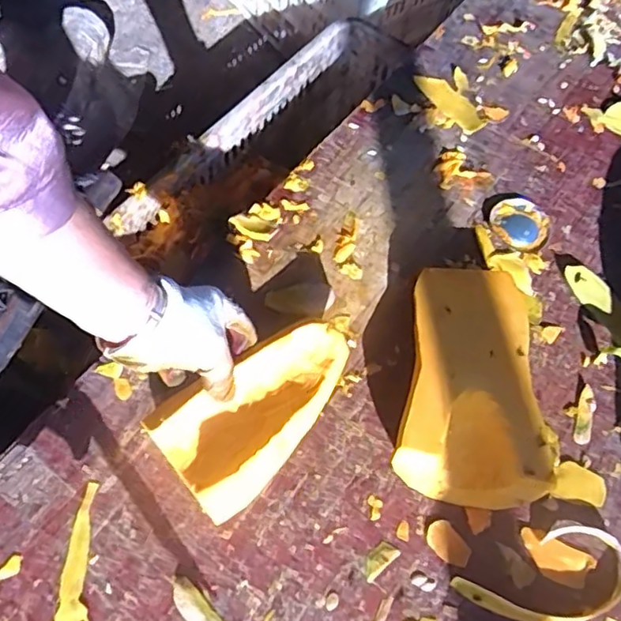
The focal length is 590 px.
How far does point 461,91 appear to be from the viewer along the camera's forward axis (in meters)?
0.729

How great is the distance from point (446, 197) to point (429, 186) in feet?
0.078

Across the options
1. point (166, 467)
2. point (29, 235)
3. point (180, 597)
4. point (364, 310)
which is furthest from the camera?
point (364, 310)

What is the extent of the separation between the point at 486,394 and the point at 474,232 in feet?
0.718

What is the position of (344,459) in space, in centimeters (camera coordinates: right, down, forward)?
(2.9, 12.8, 50.9)

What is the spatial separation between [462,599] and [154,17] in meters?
1.301

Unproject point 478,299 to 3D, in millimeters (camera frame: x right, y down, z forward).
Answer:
(148, -10, 525)

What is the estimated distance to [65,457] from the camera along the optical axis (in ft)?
1.618

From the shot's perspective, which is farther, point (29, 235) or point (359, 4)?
point (359, 4)

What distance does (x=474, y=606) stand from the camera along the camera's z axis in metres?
0.466

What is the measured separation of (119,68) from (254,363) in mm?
966

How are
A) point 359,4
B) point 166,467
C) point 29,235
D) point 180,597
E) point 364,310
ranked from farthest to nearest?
point 359,4
point 364,310
point 166,467
point 180,597
point 29,235

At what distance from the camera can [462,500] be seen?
489 mm

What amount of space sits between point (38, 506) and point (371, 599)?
10.75 inches

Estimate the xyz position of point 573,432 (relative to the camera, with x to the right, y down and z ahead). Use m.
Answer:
(0.238, 0.110, 0.538)

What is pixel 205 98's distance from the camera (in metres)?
1.187

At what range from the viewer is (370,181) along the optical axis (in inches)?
25.72

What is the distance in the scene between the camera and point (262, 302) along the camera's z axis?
573mm

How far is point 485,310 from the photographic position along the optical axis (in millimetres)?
517

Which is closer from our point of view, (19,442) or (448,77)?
(19,442)

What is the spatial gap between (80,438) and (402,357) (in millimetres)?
292

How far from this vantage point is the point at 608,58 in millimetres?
778

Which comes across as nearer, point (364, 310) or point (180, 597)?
point (180, 597)
